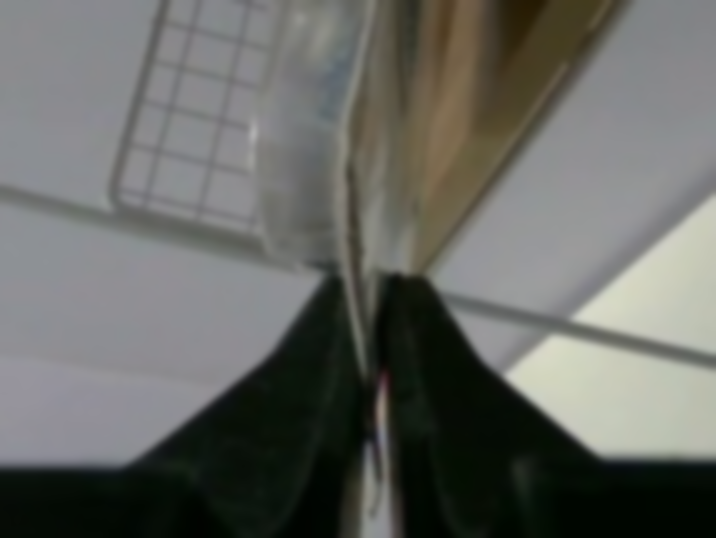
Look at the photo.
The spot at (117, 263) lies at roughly 803mm from the camera.
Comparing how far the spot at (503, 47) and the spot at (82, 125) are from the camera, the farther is the spot at (82, 125).
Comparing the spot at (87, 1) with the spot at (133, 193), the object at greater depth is the spot at (87, 1).
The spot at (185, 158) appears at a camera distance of 643mm.
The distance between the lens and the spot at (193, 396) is 1024mm.
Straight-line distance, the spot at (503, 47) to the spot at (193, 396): 878mm.
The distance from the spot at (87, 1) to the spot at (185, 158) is 144mm.
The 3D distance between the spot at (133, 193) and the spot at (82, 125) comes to 392mm.
